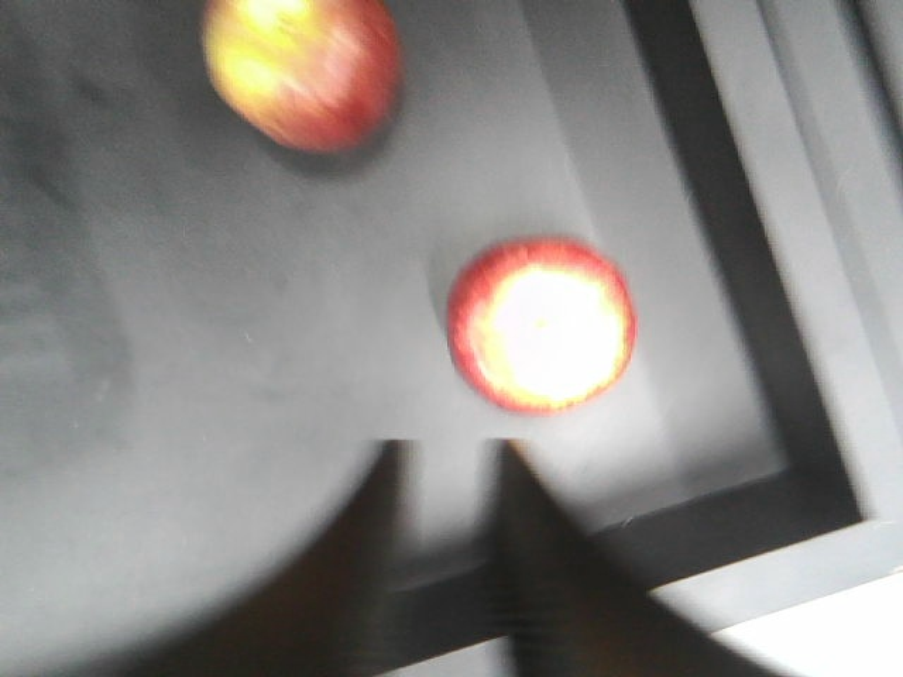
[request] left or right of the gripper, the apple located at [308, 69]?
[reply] left
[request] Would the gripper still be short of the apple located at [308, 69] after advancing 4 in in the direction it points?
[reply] Yep
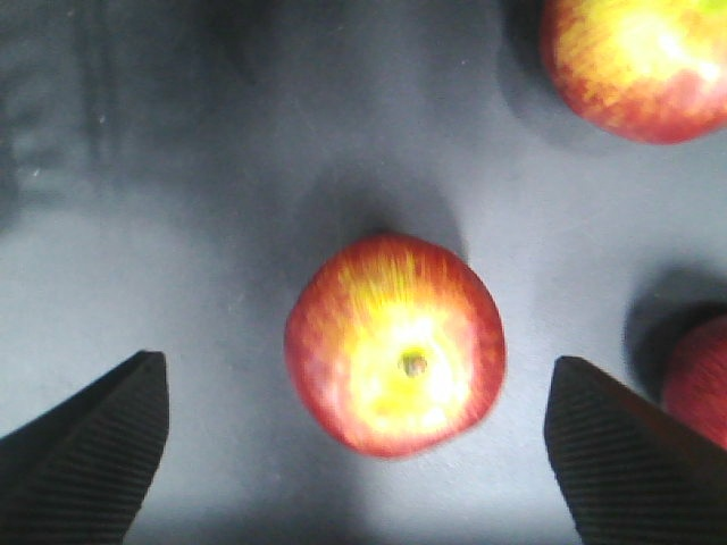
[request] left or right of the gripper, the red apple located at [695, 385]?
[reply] right
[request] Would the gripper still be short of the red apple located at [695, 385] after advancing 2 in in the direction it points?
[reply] Yep
